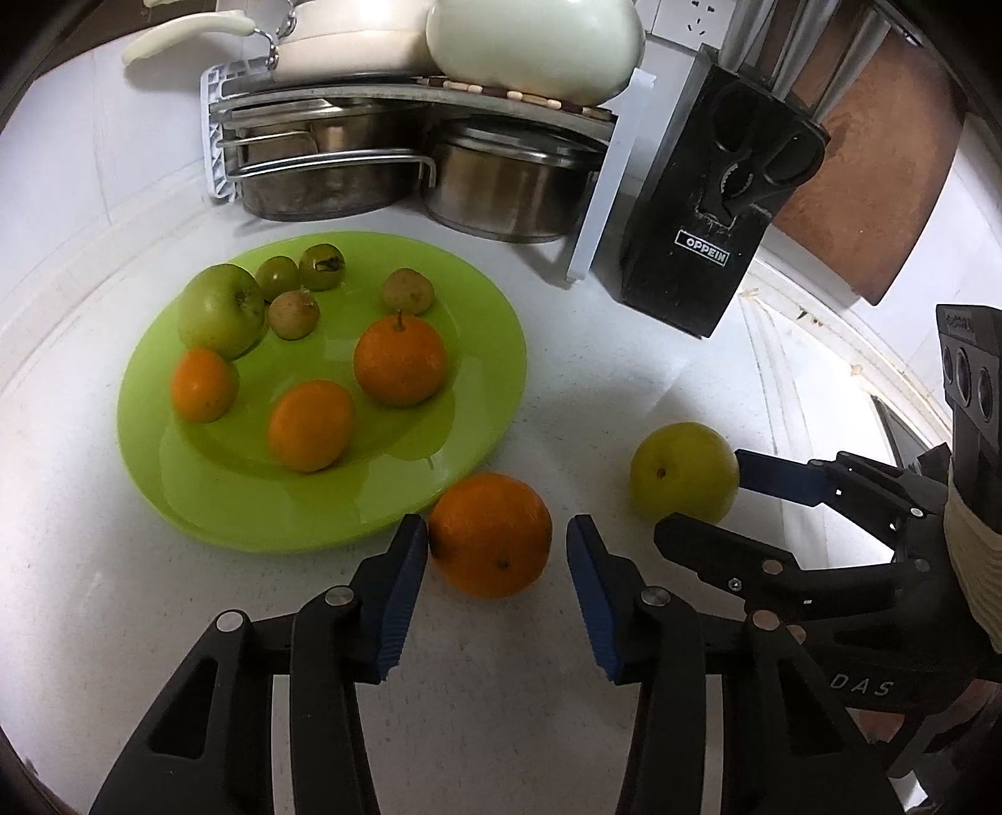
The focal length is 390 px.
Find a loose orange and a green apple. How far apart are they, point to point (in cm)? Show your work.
Loose orange: at (488, 533), depth ~ 11.3 cm
Green apple: at (221, 310), depth ~ 14.2 cm
Offset across the image ~ 15.4 cm
Depth offset = 14.2 - 11.3 = 2.9 cm
Straight-line distance = sqrt(offset across the image**2 + depth offset**2) = sqrt(15.4**2 + 2.9**2) = 15.7 cm
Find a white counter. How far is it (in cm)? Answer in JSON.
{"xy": [488, 703], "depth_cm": 11.0}
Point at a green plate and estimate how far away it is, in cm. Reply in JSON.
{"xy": [495, 325], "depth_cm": 20.2}
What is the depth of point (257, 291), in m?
0.162
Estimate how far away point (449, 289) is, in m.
0.220
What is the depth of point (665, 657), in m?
0.057
